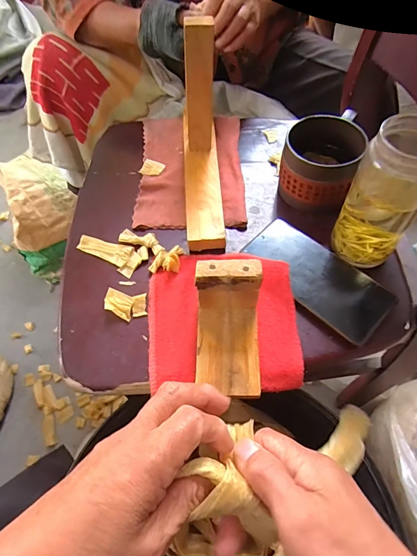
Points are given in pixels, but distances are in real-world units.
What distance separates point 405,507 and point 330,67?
73.2 centimetres

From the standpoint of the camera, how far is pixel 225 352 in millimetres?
339

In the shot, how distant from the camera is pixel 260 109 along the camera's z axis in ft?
2.37

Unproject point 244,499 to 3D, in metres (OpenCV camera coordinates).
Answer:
(0.022, 0.135, 0.214)

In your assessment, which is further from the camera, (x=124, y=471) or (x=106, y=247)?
(x=106, y=247)

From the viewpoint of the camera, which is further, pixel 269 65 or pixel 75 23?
pixel 269 65

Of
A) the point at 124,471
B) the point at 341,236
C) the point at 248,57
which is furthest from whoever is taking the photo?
the point at 248,57

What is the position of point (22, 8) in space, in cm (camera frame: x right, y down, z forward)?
(-81.9, -119.1, 154.8)

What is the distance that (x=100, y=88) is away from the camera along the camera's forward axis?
654 millimetres

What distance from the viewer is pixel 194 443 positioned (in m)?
0.21

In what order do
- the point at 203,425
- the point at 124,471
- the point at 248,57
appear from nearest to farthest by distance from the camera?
the point at 124,471, the point at 203,425, the point at 248,57

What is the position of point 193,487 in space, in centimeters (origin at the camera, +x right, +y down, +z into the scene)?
(-0.9, 13.0, 21.8)

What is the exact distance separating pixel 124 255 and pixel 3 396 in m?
0.54

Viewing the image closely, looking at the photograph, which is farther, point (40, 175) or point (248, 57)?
point (40, 175)

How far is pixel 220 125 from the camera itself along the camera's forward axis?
554mm

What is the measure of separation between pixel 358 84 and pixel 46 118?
538mm

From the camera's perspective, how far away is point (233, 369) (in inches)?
12.98

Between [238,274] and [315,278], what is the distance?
4.74 inches

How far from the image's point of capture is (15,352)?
835 mm

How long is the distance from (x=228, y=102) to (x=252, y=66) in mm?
83

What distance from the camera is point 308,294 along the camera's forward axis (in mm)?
380

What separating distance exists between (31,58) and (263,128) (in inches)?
16.86

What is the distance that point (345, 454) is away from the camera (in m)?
0.32
